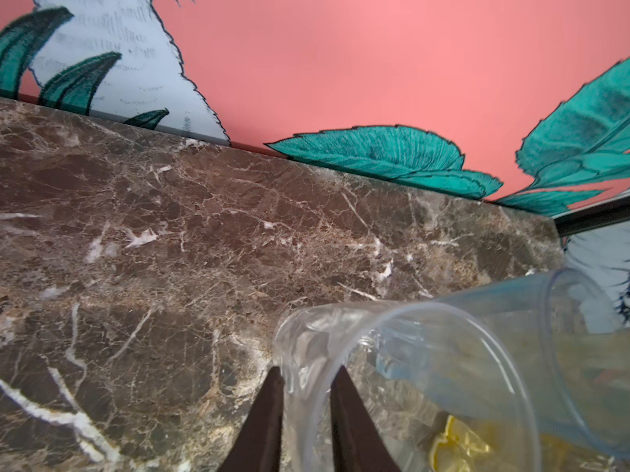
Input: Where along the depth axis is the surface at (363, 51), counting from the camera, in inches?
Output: 7.3 in
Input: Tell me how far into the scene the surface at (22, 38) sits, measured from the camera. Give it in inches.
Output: 6.1 in
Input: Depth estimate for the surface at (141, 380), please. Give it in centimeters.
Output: 16.7 cm
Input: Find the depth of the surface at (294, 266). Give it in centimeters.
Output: 23.5 cm
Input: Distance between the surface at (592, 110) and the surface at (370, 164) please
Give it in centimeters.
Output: 20.7 cm
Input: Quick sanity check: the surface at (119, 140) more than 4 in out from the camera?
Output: Yes
